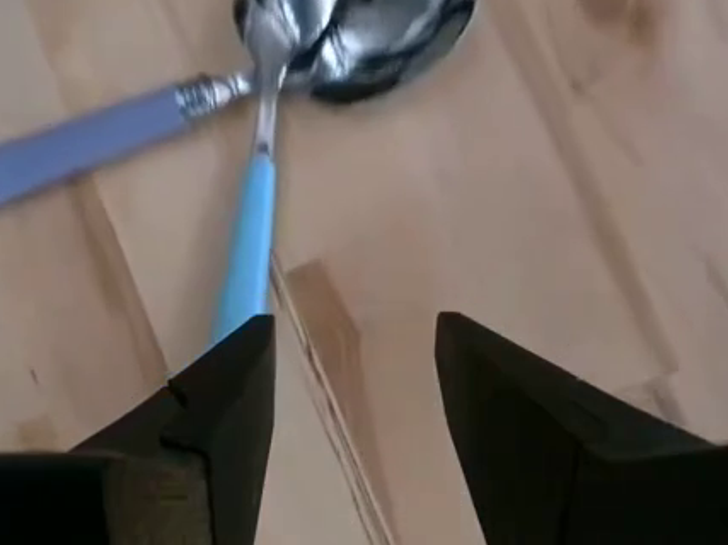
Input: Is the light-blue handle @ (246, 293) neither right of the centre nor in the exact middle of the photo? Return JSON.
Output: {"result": "yes"}
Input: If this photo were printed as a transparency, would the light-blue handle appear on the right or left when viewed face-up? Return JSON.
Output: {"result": "left"}
